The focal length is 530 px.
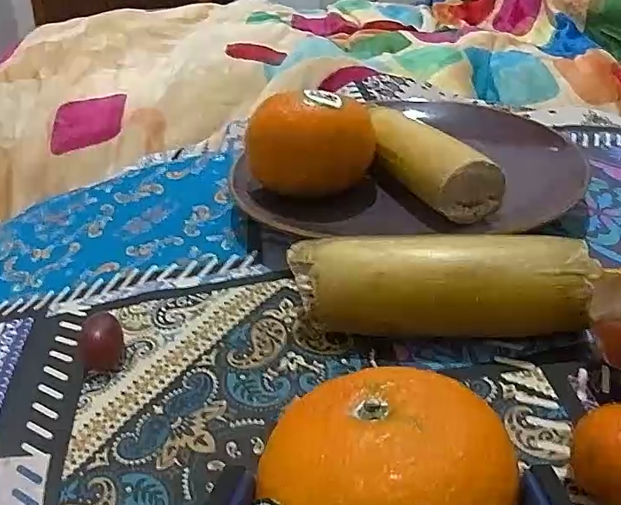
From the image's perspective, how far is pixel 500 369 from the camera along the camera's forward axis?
0.17 metres

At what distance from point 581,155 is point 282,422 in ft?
0.77

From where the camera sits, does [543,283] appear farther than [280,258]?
No

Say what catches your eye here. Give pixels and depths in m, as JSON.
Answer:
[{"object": "plate", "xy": [527, 165], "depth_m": 0.287}, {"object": "large orange", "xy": [387, 483], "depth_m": 0.092}]

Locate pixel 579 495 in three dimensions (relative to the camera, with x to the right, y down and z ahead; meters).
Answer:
(0.076, 0.068, 0.124)

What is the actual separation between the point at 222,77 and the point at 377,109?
33.7 cm

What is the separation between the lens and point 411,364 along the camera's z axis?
7.20 inches

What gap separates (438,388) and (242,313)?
11.9cm

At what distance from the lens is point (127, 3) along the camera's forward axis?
2325 millimetres

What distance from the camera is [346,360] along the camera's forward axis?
0.19 meters

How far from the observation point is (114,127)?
21.45 inches

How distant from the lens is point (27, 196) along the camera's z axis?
552 millimetres

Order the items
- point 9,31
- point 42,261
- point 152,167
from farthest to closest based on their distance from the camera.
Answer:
point 9,31
point 152,167
point 42,261

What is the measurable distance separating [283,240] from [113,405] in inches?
4.60

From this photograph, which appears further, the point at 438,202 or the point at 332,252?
the point at 438,202

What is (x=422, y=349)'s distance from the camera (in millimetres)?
189

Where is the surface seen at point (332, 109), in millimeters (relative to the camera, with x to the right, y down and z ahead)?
(9, -69, 248)

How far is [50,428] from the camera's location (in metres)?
0.18
